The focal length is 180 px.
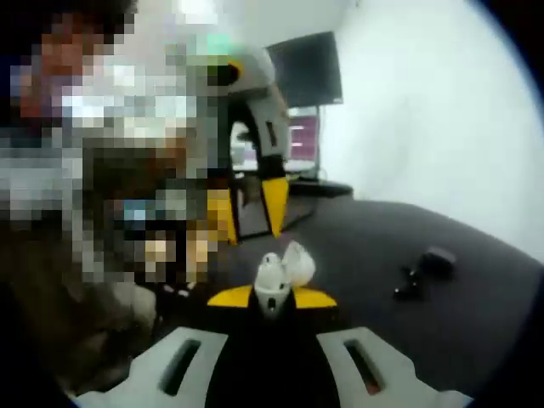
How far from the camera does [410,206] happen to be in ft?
1.897

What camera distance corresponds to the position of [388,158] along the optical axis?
0.760 meters

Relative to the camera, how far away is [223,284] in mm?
156

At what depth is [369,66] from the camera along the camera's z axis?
0.683 metres

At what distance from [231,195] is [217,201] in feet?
0.043

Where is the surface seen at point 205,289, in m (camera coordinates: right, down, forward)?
(-0.063, 0.079, 0.146)

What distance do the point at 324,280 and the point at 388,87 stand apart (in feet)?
3.146

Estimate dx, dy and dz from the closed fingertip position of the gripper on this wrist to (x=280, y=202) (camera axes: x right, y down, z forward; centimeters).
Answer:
(-0.5, -5.7, 1.4)

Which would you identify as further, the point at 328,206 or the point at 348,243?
the point at 328,206

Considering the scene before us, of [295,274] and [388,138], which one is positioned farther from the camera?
[388,138]

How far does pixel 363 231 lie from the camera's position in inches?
12.13

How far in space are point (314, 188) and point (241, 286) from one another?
3.790ft

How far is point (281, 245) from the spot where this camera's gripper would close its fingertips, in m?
0.125

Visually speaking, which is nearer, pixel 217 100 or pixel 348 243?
pixel 217 100

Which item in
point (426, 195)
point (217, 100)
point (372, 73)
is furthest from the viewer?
point (372, 73)

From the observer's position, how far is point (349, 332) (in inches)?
2.07

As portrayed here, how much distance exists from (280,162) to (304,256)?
0.076 metres

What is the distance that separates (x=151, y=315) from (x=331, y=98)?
0.742 metres

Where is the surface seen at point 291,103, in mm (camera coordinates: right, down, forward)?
(78, -427, 668)

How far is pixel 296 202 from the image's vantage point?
583 millimetres

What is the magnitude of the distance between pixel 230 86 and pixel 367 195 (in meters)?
1.088

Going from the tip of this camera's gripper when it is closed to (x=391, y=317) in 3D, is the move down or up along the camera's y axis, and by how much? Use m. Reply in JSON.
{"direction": "down", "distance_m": 0.034}

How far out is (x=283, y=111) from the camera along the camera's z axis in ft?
0.473

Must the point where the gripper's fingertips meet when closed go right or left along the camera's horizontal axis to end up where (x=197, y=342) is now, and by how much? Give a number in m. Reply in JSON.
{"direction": "left", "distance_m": 0.039}

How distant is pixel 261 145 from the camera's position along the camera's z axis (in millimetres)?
143

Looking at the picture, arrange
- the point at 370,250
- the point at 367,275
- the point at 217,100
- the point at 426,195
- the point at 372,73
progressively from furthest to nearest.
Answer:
the point at 372,73 → the point at 426,195 → the point at 370,250 → the point at 367,275 → the point at 217,100

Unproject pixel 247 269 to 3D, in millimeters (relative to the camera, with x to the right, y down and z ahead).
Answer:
(-27, 70, 185)
